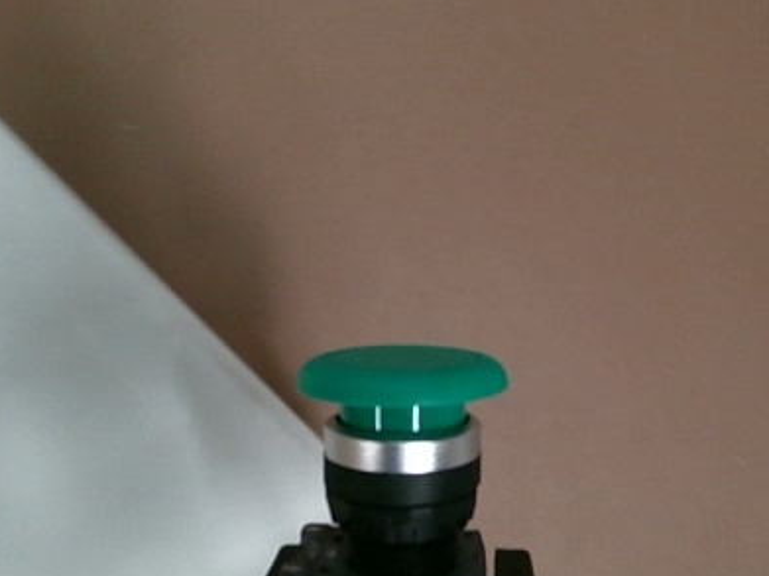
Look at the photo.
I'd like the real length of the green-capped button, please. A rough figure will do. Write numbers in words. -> thirty-six millimetres
